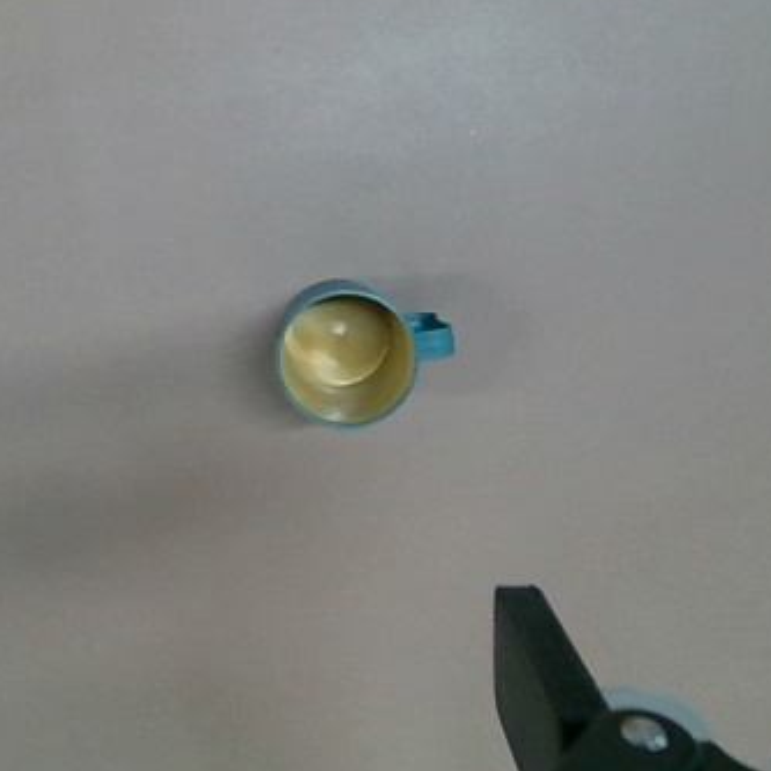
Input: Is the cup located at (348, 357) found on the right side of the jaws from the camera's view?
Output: Yes.
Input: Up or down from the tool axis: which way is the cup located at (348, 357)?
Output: down
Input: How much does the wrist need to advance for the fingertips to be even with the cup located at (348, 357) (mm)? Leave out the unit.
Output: 431
